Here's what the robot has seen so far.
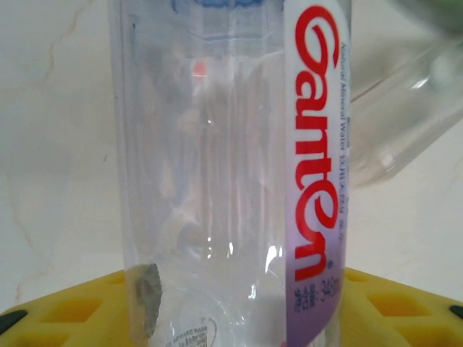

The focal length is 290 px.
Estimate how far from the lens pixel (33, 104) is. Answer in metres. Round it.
0.22
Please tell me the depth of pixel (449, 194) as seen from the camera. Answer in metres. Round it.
0.26
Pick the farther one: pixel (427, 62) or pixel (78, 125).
pixel (427, 62)
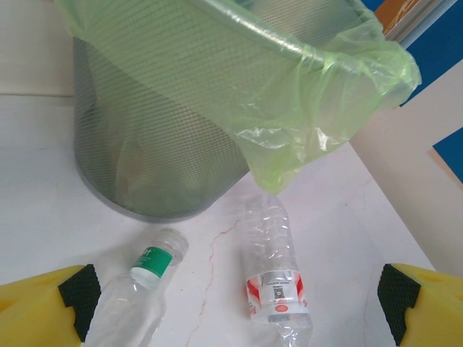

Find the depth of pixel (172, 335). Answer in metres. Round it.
0.30
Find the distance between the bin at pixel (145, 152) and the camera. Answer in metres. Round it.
0.24
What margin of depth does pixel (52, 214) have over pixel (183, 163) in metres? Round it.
0.06
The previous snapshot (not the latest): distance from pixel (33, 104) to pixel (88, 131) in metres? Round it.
0.05
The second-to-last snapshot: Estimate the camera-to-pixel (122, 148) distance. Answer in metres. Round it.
0.22
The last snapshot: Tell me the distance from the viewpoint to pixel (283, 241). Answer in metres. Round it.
0.36
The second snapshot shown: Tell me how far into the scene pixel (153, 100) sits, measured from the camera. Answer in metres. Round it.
0.19
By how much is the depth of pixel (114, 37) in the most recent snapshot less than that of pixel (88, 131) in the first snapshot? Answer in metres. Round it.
0.06
